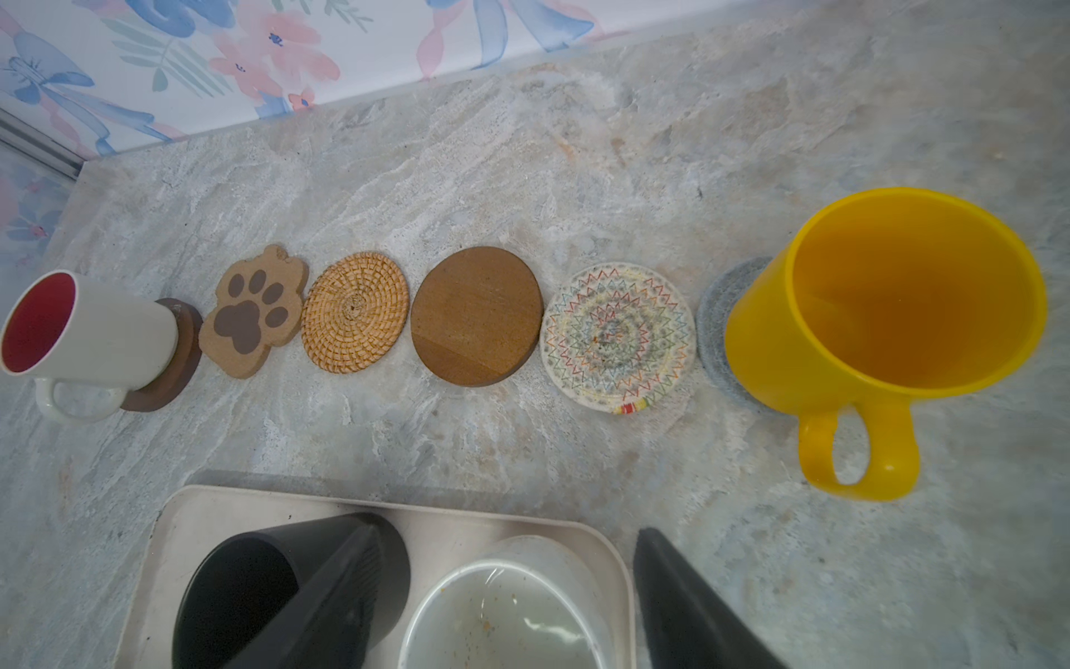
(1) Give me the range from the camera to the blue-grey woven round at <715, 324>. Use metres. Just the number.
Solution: 0.253
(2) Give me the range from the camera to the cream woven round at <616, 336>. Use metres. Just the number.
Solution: 0.266
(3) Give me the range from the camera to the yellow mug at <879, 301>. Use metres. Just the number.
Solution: 0.204
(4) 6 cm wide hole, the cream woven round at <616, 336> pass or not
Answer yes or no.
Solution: no
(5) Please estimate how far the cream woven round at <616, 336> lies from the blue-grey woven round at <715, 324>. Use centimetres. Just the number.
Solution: 6.5
